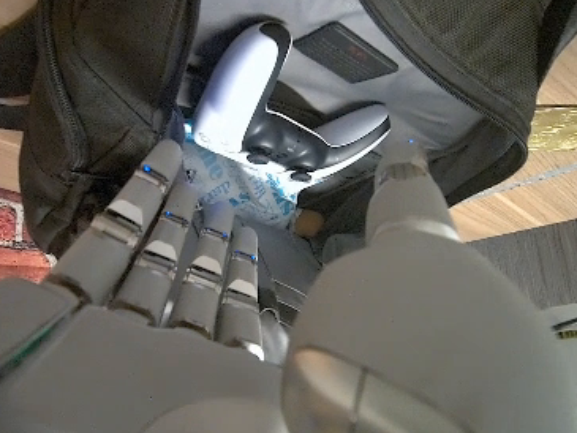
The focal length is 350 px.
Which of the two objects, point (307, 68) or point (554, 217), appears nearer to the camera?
point (307, 68)

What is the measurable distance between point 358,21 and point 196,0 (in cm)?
9.7

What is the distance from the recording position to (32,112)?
9.68 inches

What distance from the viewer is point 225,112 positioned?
23.8 centimetres

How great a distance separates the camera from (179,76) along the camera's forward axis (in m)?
0.19

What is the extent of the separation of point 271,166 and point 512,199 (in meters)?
0.48

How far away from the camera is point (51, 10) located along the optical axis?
202 millimetres

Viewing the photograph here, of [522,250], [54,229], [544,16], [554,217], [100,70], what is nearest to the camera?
[100,70]

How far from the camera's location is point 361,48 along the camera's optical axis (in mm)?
226

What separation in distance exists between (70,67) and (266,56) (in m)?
0.11

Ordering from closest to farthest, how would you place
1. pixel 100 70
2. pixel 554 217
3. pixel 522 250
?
pixel 100 70 → pixel 554 217 → pixel 522 250

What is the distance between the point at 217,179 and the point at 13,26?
0.21 metres

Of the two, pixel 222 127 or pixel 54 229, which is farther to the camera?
pixel 54 229

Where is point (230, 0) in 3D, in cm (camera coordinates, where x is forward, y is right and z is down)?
(20.1, -3.4, -11.0)

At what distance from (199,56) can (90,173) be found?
112 mm

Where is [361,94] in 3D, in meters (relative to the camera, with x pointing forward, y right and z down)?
(0.298, 0.054, -0.088)

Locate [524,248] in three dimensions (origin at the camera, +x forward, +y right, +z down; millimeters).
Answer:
(1869, 1101, 155)

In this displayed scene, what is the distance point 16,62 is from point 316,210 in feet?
1.12

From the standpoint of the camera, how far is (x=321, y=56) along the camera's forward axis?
0.24m

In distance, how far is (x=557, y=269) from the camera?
1747 millimetres

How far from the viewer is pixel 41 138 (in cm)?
24.8

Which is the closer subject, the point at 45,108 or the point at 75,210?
the point at 45,108

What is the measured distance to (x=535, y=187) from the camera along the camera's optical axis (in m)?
0.58
